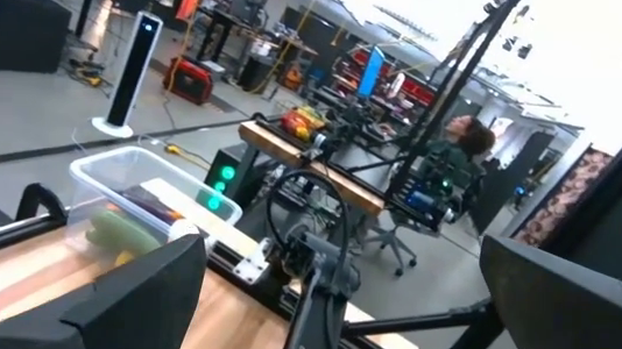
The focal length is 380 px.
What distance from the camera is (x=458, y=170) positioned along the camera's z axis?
90.99 inches

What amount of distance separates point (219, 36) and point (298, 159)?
3982 mm

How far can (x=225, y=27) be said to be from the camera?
5.025 meters

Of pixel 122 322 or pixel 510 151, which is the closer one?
pixel 122 322

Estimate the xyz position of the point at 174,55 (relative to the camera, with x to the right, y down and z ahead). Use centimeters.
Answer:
(-178.2, -155.1, 496.1)

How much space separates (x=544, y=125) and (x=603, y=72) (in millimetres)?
777

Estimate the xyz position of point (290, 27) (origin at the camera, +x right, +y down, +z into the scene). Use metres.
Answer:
(-0.280, -2.019, 5.246)

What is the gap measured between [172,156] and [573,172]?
450.6 centimetres

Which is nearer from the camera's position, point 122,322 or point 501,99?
point 122,322

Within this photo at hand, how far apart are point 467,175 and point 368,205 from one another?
0.833 m

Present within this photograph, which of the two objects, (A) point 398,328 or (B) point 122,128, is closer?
(A) point 398,328

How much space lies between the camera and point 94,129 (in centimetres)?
285.6

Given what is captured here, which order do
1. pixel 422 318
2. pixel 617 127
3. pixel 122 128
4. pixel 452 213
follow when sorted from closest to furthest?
1. pixel 422 318
2. pixel 452 213
3. pixel 122 128
4. pixel 617 127

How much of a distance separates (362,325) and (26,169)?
7.150ft

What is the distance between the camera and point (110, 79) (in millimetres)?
3734

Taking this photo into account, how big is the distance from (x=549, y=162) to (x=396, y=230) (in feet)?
7.993

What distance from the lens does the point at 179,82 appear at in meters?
4.486

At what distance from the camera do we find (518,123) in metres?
4.663

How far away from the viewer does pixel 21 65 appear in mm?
3024

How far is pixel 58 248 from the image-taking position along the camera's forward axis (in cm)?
62.5

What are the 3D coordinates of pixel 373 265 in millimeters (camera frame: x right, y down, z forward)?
(468, 688, 2809)

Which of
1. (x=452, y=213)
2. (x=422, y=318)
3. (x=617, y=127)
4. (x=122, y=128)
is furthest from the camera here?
(x=617, y=127)

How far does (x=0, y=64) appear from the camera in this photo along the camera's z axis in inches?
113.24
